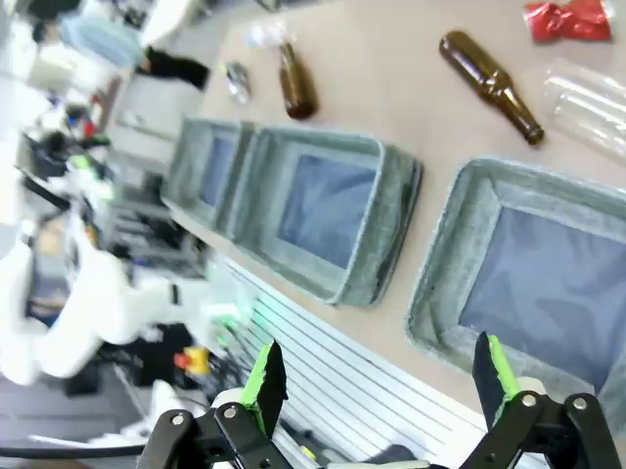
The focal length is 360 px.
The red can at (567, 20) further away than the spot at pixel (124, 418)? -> no
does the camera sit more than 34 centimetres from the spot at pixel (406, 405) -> yes
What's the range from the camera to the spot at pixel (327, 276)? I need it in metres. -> 0.544 metres
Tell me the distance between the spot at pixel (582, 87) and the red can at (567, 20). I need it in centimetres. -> 8.9 centimetres
